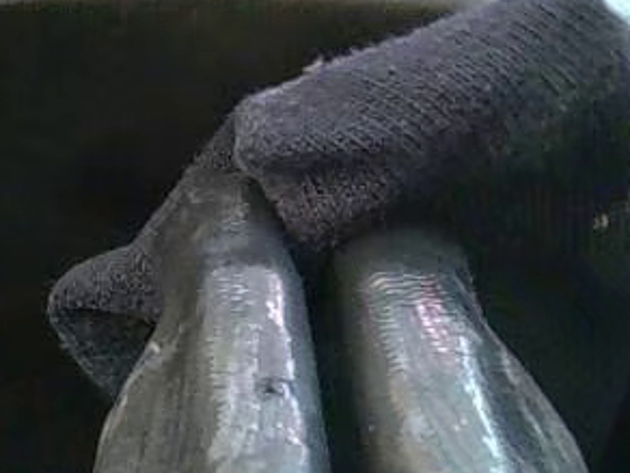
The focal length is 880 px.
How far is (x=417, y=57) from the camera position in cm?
8.1

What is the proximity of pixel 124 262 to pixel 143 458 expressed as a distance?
4.2cm

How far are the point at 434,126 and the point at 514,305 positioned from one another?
0.030 metres

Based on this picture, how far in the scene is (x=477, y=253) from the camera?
0.090 metres

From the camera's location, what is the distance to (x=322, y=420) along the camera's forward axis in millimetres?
63

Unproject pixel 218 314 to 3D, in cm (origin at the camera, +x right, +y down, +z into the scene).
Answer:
(-0.7, 0.6, 6.8)

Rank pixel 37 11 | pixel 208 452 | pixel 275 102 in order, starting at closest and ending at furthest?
pixel 208 452
pixel 275 102
pixel 37 11

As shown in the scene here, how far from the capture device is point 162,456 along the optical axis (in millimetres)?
62

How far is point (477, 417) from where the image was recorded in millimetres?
63

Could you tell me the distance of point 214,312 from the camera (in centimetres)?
6.8

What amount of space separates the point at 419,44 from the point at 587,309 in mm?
40

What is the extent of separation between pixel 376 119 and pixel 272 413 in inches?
1.14

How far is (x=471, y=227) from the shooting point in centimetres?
8.6

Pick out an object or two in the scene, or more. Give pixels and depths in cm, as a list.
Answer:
- dark knitted sock [473,141]: 7.9 cm

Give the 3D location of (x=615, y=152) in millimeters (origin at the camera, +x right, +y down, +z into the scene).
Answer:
(30, -9, 92)

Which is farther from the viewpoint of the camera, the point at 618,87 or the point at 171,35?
the point at 171,35

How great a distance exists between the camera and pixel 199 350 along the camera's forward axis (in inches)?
2.59
